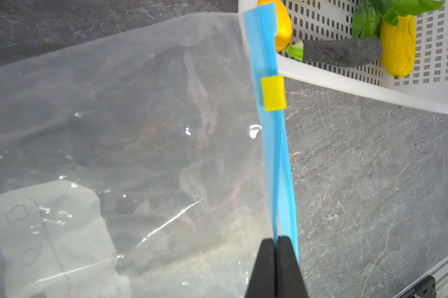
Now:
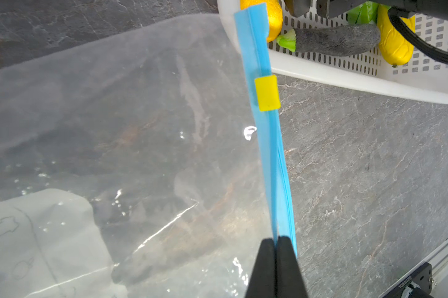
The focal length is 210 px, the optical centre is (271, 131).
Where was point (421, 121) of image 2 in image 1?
[423, 132]
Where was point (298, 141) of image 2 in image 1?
[303, 145]
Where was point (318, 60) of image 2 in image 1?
[323, 68]
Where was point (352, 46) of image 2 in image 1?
[355, 58]
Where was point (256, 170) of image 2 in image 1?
[263, 171]
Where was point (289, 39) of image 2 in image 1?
[297, 49]
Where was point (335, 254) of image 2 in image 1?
[337, 259]
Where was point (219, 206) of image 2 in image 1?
[227, 203]
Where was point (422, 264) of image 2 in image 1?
[425, 276]
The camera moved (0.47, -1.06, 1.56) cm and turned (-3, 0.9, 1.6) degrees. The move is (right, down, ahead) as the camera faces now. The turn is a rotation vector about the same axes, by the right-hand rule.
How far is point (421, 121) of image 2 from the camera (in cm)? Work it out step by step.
Match in image 1: (423, 132)
Lens distortion: small
Without the rotation = (423, 132) rotated by (3, -0.9, -1.6) degrees = (418, 117)
Disparity in y = 117 - 121 = -4 px, too small to triangulate
Depth by eye ~ 43.7 cm
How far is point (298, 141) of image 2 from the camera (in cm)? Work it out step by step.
Match in image 1: (303, 145)
Lens distortion: small
Without the rotation = (303, 145) rotated by (3, -0.9, -1.6) degrees = (300, 133)
Disparity in y = 133 - 141 = -8 px, too small to triangulate
Depth by eye ~ 28.7 cm
